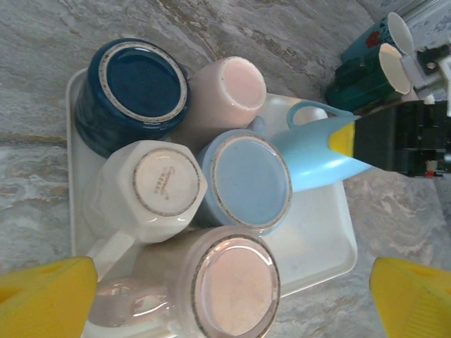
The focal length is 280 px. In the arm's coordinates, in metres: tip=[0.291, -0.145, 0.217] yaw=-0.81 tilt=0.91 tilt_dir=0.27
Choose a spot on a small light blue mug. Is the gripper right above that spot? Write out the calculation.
Small light blue mug: at (249, 191)
Where the gripper would land: (121, 266)
Error right in the image ≈ 0.089 m
Error up in the image ≈ 0.064 m
Image right, in the arm's axes = (cos(yaw), sin(yaw)) = (cos(-0.81), sin(-0.81)) = (0.689, -0.724)
Image up, in the arm's axes = (-sin(yaw), cos(yaw)) = (0.724, 0.689)
Move = error right × image right + error up × image up = 0.089 × (0.689, -0.724) + 0.064 × (0.724, 0.689) = (0.108, -0.020) m
Target = tip + move = (0.291, -0.145) + (0.108, -0.020) = (0.399, -0.165) m
Distance to move = √(0.108² + (-0.020)²) = 0.110 m
Lined up (within 0.02 m)? 0.110 ≥ 0.02, so no
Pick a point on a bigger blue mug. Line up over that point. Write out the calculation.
Bigger blue mug: at (315, 165)
Where the gripper would land: (121, 266)
Error right in the image ≈ 0.172 m
Error up in the image ≈ 0.103 m
Image right, in the arm's axes = (cos(yaw), sin(yaw)) = (cos(-0.81), sin(-0.81)) = (0.689, -0.724)
Image up, in the arm's axes = (-sin(yaw), cos(yaw)) = (0.724, 0.689)
Move = error right × image right + error up × image up = 0.172 × (0.689, -0.724) + 0.103 × (0.724, 0.689) = (0.193, -0.054) m
Target = tip + move = (0.291, -0.145) + (0.193, -0.054) = (0.484, -0.199) m
Distance to move = √(0.193² + (-0.054)²) = 0.200 m
Lined up to begin with (within 0.02 m)? 0.200 ≥ 0.02, so no
